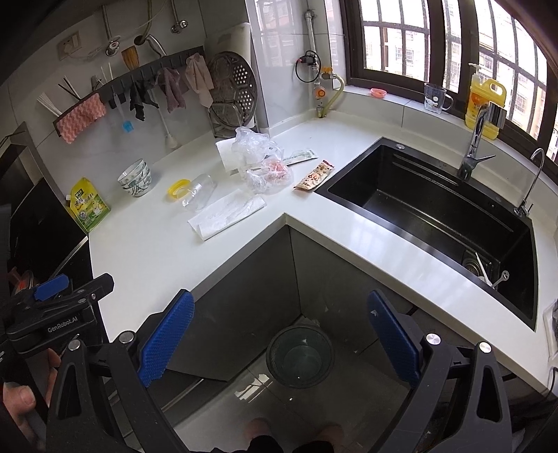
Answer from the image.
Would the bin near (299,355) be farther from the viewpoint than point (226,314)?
Yes
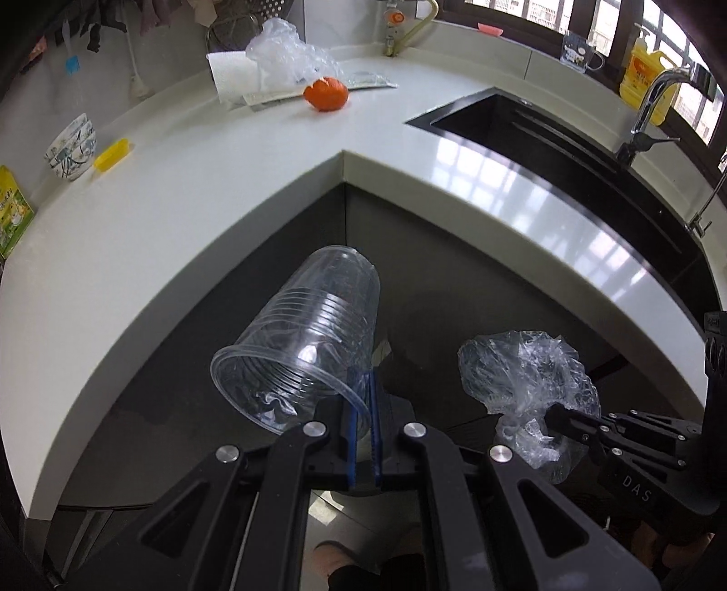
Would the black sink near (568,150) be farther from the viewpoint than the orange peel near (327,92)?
Yes
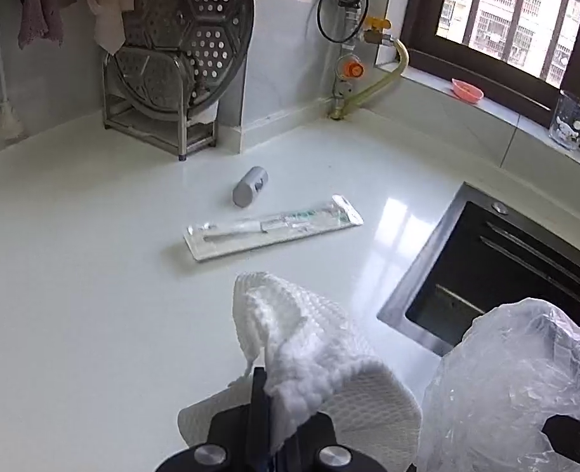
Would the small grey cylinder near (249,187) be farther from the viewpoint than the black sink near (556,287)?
No
